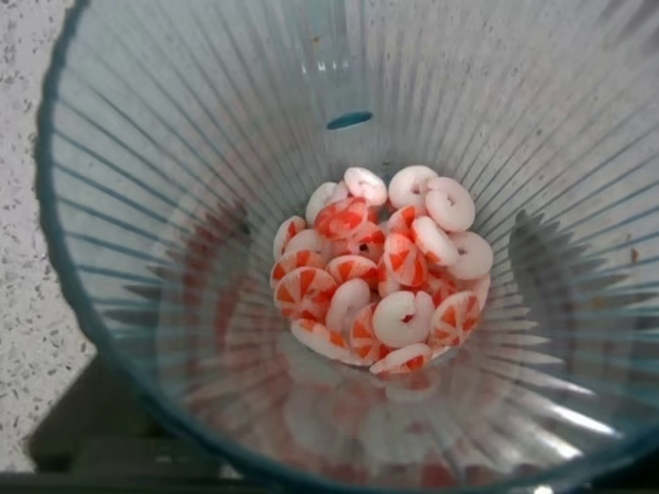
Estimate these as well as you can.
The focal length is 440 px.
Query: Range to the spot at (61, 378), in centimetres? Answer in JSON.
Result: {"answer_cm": 15.1}
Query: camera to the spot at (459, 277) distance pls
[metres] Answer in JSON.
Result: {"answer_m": 0.128}
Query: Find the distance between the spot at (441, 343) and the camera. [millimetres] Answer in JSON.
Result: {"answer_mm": 122}
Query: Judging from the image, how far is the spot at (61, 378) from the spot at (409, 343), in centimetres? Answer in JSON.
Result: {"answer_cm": 11.8}
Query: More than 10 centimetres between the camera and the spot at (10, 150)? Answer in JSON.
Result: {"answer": true}
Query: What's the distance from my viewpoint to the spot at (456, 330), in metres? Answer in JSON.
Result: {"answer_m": 0.123}
